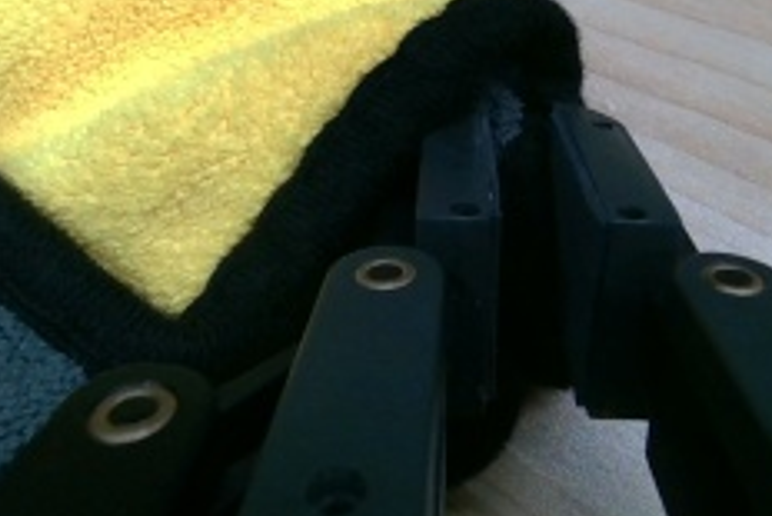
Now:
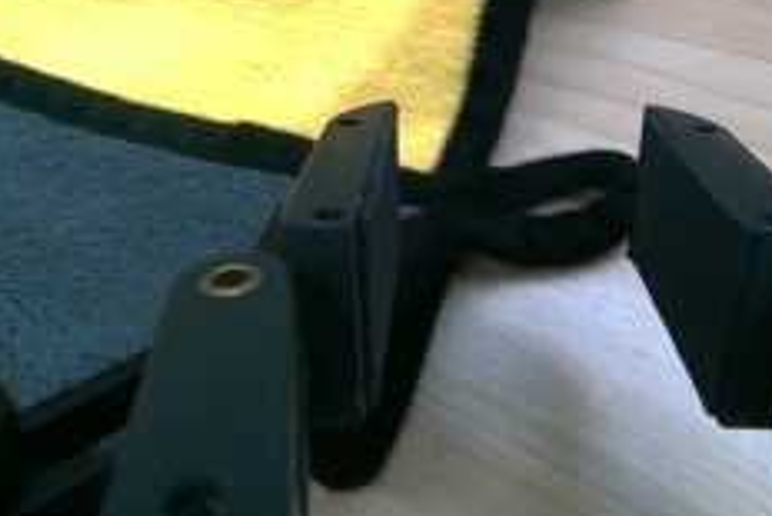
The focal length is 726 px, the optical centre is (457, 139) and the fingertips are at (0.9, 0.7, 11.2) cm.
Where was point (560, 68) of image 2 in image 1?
[681, 78]
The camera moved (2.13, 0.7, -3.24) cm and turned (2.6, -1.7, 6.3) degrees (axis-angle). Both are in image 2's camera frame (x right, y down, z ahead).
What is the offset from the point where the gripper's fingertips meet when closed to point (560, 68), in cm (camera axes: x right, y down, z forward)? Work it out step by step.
In image 1: (681, 78)
Lens distortion: small
Without the rotation = (681, 78) rotated by (-2.6, 1.7, -6.3) degrees = (698, 85)
Disparity in x = 698 - 560 = 138 px
Pixels from centre = 698 - 457 = 241 px
Depth = (focal length * move right - pixels from centre * move ahead) / disparity = (726 * 2.13 - 241 * (-3.24)) / 138 = (1546.38 - (-780.84)) / 138 = 2327.22 / 138 = 16.9 cm
Right of the camera = (x - centre x) * depth / focal length = (560 - 457) * 16.9 / 726 = 2.4 cm
Down from the camera = (y - centre y) * depth / focal length = (68 - 139) * 16.9 / 726 = -1.7 cm
From the fingertips = (right, down, depth) - fingertips = (2.4, -1.7, 16.9) - (0.9, 0.7, 11.2) = (1.5, -2.4, 5.7) cm
Between the fingers? no
